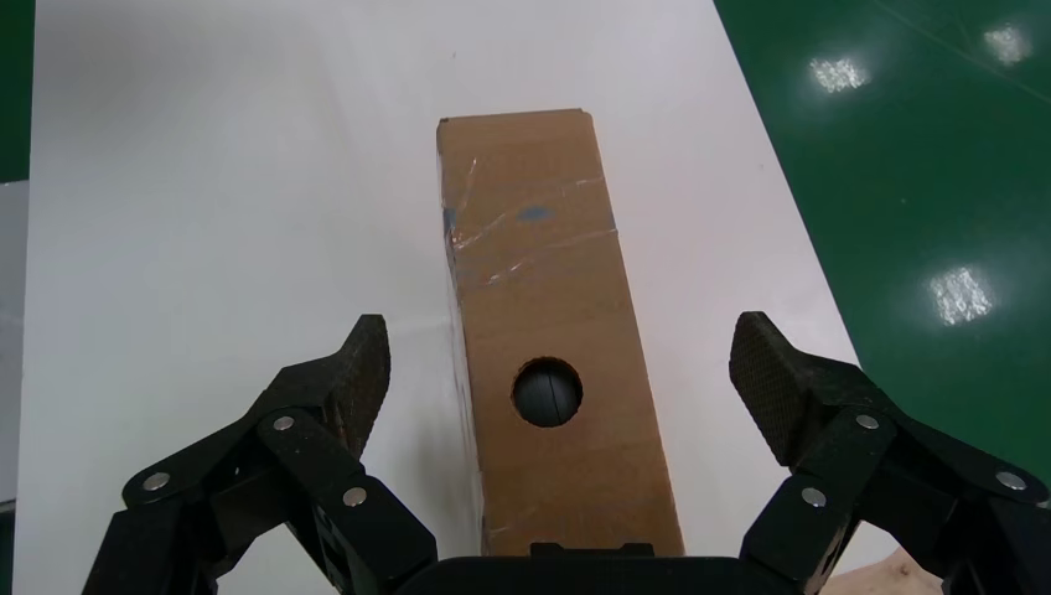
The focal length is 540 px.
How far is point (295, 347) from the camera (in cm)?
36.8
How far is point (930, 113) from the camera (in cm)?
45.8
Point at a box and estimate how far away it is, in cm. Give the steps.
Location: (545, 335)
Opposite edges: (465, 347), (635, 328)
Apparent span = √((635 − 465)² + (347 − 328)²) = 171 px
Physical span ≈ 4.8 cm
Depth = focal length × physical span / apparent span = 540 × 4.8 / 171 = 15.2 cm
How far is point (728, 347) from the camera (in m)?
0.388
